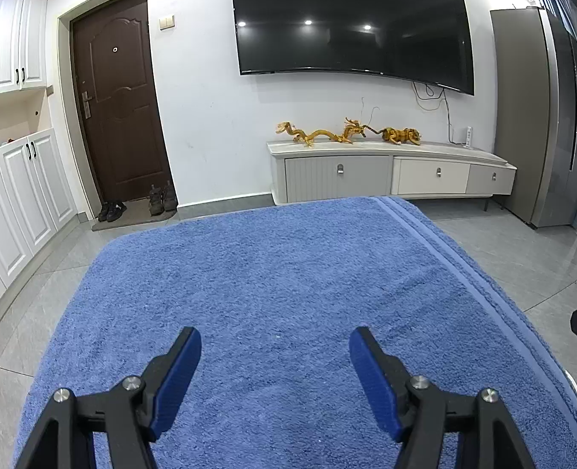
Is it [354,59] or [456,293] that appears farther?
[354,59]

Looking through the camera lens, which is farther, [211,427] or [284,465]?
[211,427]

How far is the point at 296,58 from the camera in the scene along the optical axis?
1152 mm

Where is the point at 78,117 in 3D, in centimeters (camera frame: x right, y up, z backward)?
(-175.4, 107.1, -153.3)

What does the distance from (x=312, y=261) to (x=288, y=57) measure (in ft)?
4.138

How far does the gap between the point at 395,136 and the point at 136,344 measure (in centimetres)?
154.6

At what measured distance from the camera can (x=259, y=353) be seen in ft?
0.716

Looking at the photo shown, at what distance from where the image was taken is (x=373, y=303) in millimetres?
261

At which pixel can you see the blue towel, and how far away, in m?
(279,281), 0.304 m

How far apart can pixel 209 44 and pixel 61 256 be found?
1.707 metres

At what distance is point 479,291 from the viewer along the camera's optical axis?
0.256 m

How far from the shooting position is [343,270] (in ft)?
1.023

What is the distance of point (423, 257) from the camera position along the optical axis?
324 millimetres

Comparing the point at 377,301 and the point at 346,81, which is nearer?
the point at 377,301

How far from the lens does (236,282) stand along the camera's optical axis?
1.006 feet

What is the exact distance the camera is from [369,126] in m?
1.445

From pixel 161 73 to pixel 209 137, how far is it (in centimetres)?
50.3

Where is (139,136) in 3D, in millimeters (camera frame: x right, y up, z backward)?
(-1182, 828, -1768)
